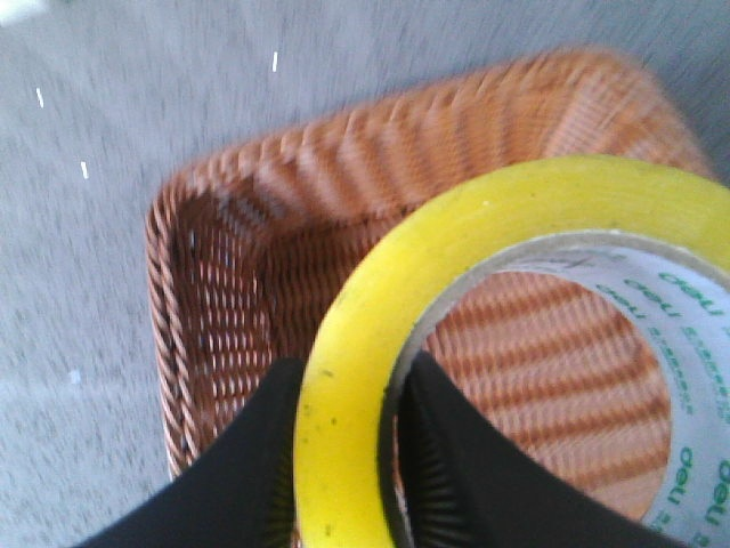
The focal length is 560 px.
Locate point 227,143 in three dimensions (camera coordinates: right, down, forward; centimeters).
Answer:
(-8.9, -6.8, 36.1)

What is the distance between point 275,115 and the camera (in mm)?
361

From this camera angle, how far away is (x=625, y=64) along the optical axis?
0.264m

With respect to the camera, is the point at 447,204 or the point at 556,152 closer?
the point at 447,204

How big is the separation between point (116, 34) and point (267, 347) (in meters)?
0.262

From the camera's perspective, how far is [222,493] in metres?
0.068

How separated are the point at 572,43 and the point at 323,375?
316 mm

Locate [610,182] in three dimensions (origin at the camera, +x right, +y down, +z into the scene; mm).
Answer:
(43, -12, 99)

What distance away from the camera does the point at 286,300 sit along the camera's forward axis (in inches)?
12.30

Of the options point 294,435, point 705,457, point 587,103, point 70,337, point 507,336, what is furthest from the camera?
point 70,337

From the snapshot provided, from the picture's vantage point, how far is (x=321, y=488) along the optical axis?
89 millimetres

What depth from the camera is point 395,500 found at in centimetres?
9.1

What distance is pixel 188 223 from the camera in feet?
0.948

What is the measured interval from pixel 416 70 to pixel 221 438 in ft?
1.020

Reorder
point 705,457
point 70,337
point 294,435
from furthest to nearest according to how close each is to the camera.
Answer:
1. point 70,337
2. point 705,457
3. point 294,435

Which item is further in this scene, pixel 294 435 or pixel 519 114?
pixel 519 114

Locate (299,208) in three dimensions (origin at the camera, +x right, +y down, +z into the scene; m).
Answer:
(-0.037, -0.022, 0.311)

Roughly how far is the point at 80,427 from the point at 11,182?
0.176 m

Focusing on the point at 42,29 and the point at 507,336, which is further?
the point at 42,29

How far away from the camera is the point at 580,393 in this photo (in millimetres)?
273

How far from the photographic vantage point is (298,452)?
0.091m

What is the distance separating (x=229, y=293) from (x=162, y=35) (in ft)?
0.693

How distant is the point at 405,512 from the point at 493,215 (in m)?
0.054
